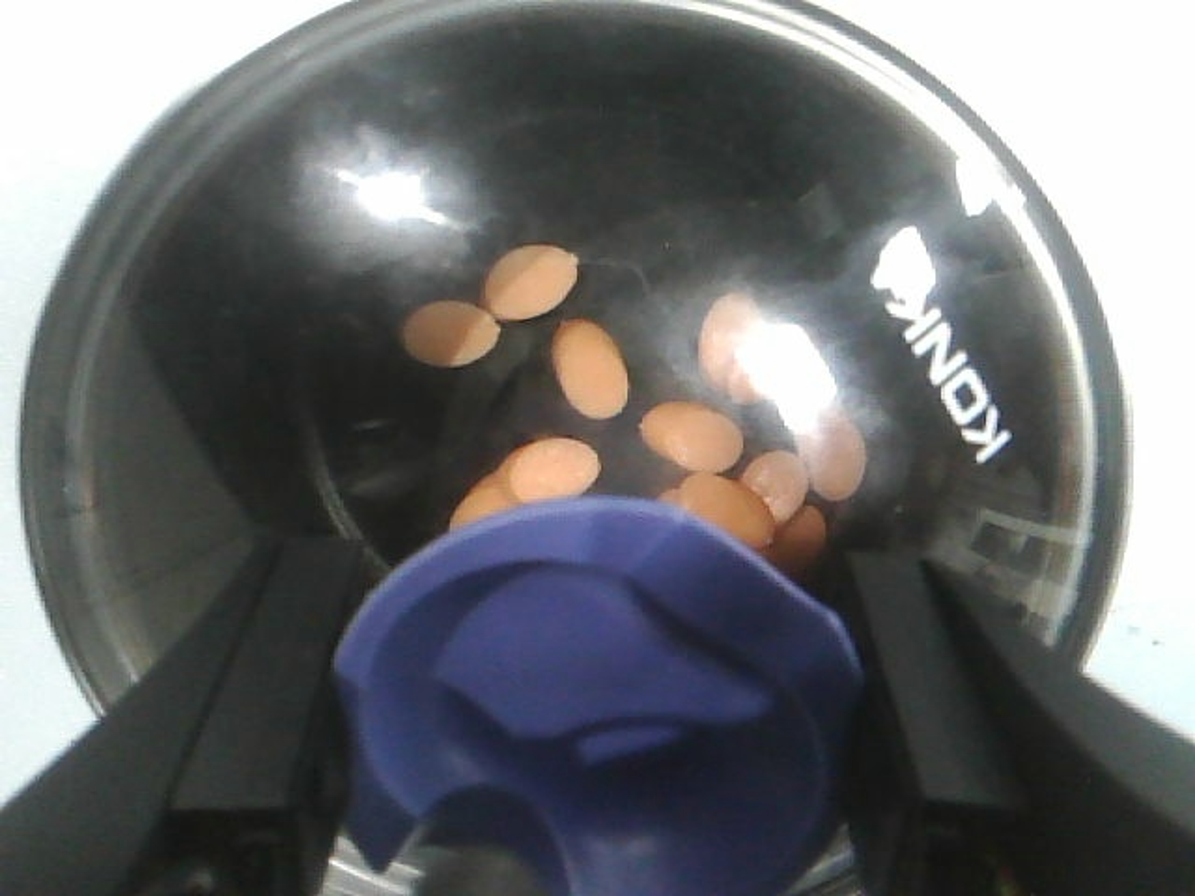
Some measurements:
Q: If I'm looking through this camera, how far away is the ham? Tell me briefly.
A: 23.3 cm from the camera.
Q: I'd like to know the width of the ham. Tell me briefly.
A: 1.8 cm or so.
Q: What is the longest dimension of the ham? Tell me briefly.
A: Best guess, 2.7 cm.
